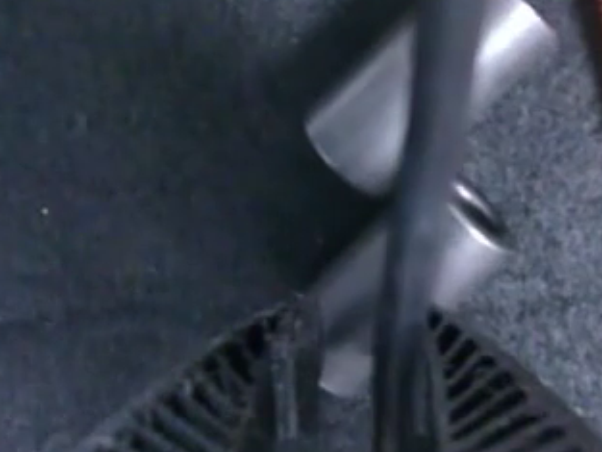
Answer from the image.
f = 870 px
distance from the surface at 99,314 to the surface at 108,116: 1.6 inches
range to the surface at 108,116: 6.5 inches
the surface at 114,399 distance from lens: 7.2 inches
